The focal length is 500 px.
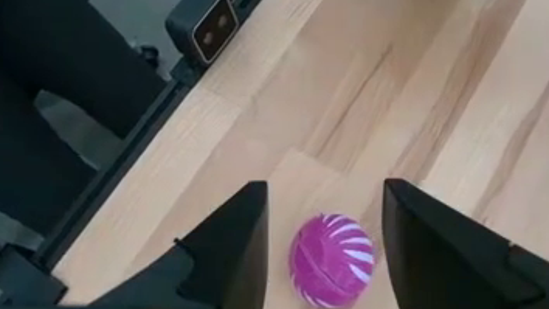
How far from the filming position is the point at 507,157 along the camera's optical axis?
349 mm

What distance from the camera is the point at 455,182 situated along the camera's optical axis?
347 millimetres

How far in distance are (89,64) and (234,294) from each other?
753 mm

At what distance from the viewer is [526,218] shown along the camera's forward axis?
0.335 meters

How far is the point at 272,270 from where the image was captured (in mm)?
341

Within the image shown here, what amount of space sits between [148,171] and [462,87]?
242 millimetres

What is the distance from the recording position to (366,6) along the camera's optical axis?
1.311 ft

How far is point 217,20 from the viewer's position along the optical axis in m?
0.367

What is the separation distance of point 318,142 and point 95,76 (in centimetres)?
50.8

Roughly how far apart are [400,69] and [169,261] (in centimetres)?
33.8

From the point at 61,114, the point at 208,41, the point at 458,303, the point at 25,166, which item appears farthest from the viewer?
the point at 61,114

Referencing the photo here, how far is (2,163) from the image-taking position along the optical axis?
27.45 inches

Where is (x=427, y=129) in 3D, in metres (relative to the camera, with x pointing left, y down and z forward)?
(-0.110, -0.018, 0.362)

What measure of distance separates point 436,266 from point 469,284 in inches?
0.41

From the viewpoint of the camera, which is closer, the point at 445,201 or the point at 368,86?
the point at 445,201

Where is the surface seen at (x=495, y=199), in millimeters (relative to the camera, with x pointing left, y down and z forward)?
(-149, 30, 341)

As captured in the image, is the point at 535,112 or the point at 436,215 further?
the point at 535,112

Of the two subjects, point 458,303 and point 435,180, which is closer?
point 458,303

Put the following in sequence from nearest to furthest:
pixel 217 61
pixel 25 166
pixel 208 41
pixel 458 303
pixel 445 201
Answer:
pixel 458 303
pixel 445 201
pixel 208 41
pixel 217 61
pixel 25 166

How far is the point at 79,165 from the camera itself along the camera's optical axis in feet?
2.500

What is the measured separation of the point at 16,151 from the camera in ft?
2.311

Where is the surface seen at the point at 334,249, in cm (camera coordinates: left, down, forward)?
(-3.4, 5.4, 29.5)

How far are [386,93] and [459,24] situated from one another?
0.085 meters
